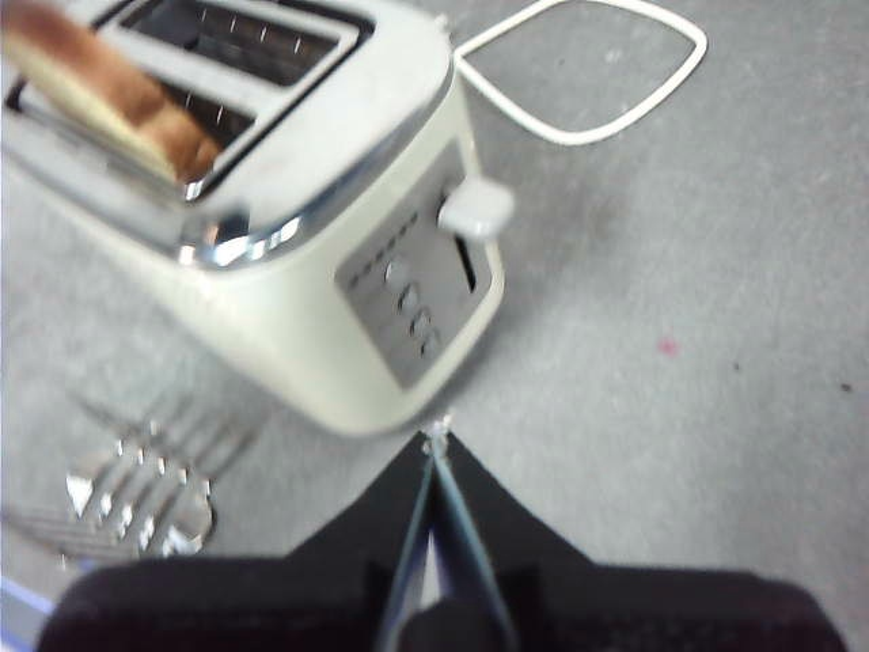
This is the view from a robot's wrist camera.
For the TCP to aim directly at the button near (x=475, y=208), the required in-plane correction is 13 mm to the right and 25 mm up.
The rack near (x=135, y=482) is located 323 mm from the end effector's fingertips.
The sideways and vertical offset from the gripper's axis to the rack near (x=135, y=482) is 192 mm to the left and 158 mm down.
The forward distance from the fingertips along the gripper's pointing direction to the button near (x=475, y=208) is 142 mm.
